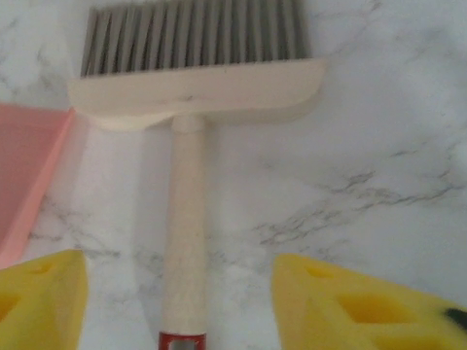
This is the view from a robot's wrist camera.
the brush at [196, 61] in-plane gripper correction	Right: 9 mm and up: 4 mm
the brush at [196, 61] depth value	250 mm
